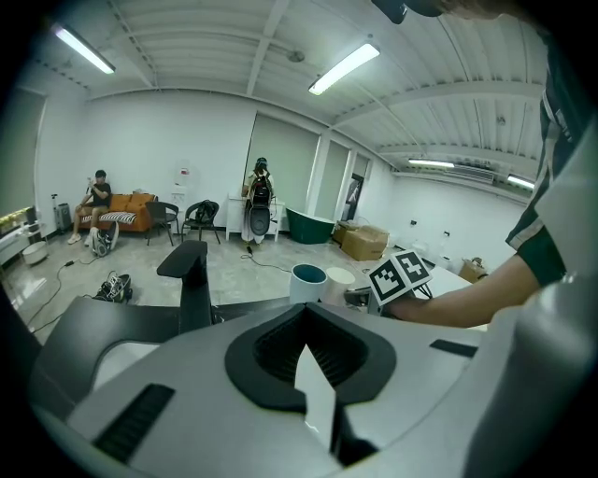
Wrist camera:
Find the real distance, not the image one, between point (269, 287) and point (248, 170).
2.30 meters
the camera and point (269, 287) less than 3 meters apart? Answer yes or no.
yes
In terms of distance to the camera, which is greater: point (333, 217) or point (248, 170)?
point (333, 217)
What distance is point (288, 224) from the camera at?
2.95 meters
